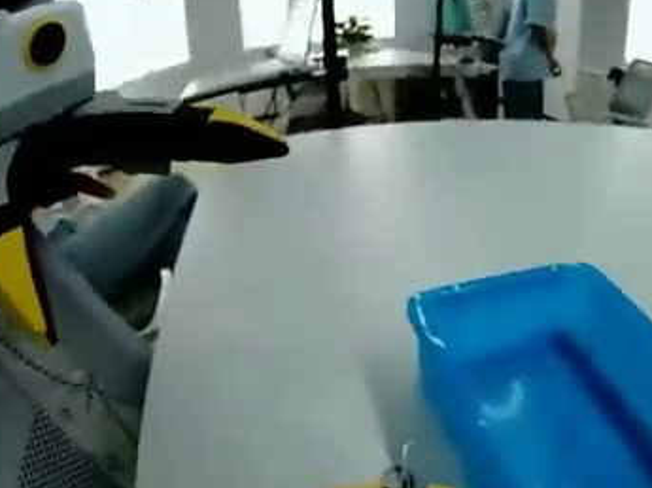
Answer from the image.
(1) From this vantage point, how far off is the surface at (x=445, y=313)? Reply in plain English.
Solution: 0.197 meters, roughly.
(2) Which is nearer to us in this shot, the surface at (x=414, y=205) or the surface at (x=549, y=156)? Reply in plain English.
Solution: The closer one is the surface at (x=414, y=205).
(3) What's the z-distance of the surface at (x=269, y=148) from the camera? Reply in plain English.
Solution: About 0.214 meters from the camera.
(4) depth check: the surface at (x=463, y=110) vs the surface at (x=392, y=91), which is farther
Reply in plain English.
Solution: The farther one is the surface at (x=392, y=91).
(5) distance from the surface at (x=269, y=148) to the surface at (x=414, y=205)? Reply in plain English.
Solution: Roughly 0.225 meters.
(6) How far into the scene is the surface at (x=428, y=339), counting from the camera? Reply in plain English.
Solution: Estimated at 0.171 meters.
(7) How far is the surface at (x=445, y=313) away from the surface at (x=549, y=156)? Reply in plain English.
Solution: 0.460 meters
